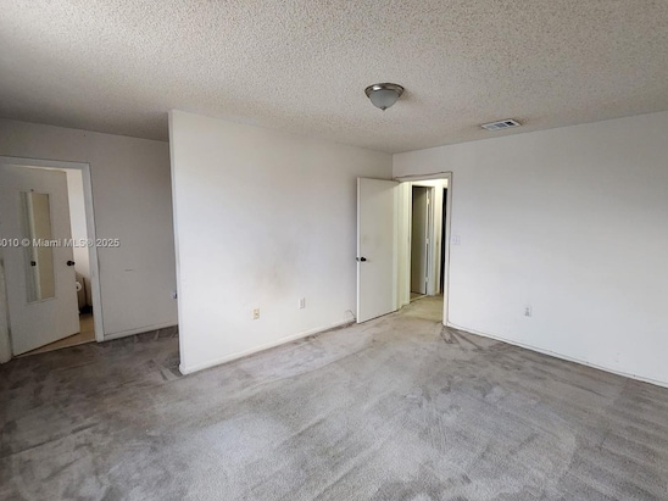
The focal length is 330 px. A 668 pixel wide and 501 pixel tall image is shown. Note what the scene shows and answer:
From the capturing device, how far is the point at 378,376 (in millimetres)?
3017

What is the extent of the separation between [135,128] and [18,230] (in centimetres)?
156

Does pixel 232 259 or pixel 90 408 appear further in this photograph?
pixel 232 259

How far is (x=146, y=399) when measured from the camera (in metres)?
2.75

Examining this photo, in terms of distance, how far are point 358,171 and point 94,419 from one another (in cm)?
358

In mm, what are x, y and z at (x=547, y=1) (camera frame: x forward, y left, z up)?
(1307, -890, 1032)

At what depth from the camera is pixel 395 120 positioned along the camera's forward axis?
3034 millimetres

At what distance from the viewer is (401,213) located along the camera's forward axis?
5.02 meters

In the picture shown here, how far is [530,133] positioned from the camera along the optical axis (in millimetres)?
3346

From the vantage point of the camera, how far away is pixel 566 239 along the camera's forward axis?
318 centimetres

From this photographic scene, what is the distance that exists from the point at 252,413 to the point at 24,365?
2555 millimetres

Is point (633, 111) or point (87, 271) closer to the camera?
point (633, 111)

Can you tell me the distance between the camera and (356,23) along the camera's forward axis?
1.53m

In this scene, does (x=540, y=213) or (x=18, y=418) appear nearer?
(x=18, y=418)

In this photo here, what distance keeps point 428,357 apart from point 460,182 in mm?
2111

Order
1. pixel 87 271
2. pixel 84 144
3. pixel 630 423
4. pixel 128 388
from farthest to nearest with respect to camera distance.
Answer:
pixel 87 271 → pixel 84 144 → pixel 128 388 → pixel 630 423

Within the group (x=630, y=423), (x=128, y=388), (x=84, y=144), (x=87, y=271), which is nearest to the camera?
(x=630, y=423)

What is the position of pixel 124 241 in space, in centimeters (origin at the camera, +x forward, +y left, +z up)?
(409, 244, 11)

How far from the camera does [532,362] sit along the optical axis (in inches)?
126

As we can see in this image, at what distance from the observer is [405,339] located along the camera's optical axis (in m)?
3.88

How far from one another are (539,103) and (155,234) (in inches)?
171

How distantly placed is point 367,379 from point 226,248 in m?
1.81

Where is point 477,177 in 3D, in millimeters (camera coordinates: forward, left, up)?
(3834, -1710, 871)
